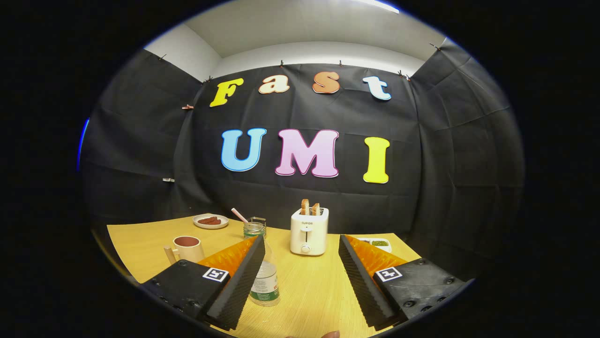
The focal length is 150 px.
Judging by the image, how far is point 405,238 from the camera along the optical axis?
2.351 ft

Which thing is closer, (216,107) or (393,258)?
(393,258)

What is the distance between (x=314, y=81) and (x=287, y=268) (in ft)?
4.088

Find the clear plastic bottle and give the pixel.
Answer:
(266,276)

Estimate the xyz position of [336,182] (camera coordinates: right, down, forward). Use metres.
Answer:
(0.169, 0.049, 0.802)

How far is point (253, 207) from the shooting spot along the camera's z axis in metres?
0.847

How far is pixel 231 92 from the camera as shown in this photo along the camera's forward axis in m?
1.016

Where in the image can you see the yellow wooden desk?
(309,291)

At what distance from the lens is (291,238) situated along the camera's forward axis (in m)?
0.466

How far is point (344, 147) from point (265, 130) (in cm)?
49.2

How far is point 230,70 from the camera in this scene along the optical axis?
43.81 inches

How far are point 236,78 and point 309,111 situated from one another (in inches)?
34.48

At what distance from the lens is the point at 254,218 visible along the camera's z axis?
0.630 meters

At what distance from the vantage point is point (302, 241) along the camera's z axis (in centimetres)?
45.0

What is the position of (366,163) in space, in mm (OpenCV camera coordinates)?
(344, -71, 800)

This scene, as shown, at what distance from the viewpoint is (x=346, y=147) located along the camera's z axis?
826mm

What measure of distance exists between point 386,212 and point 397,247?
1.080 ft

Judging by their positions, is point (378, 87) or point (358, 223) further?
point (378, 87)

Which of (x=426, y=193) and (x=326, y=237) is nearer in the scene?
(x=326, y=237)
